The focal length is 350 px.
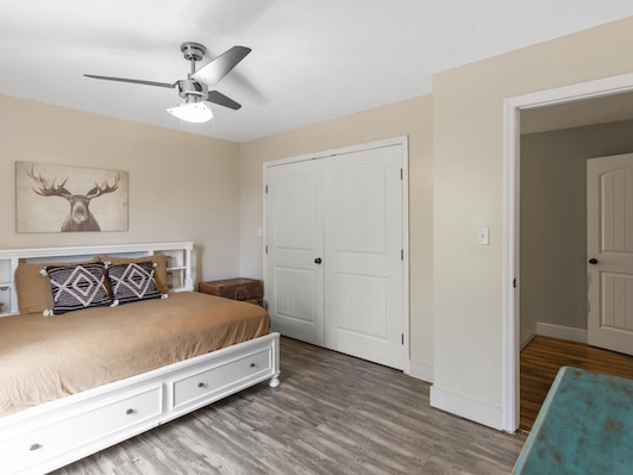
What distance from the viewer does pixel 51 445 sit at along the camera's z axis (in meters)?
1.79

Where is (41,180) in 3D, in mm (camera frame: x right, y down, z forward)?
(-2437, -504, 3041)

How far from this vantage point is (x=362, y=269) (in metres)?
3.54

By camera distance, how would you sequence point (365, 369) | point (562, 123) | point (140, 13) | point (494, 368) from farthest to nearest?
point (562, 123) → point (365, 369) → point (494, 368) → point (140, 13)

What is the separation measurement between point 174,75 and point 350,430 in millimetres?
2790

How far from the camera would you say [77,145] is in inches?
129

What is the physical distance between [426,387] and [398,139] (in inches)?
84.6

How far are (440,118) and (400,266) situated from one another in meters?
1.30

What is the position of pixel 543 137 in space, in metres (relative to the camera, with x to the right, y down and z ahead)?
(2.71, -1.19, 4.38)

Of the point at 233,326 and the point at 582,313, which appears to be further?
the point at 582,313

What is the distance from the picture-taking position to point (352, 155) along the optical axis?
3582mm

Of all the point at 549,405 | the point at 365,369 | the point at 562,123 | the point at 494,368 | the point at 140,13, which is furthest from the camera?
the point at 562,123

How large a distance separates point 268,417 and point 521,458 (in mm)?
2207

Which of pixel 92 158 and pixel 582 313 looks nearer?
pixel 92 158

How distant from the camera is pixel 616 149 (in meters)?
3.93

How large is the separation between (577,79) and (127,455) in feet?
11.2

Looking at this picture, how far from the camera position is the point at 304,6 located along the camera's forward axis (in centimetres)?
182

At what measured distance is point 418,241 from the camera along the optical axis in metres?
3.15

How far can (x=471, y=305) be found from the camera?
2.49m

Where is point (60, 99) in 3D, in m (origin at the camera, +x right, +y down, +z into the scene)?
(-2.21, -1.19, 2.98)

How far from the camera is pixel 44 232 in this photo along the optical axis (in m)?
3.08

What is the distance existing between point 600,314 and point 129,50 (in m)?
5.02

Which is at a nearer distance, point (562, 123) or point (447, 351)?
point (447, 351)
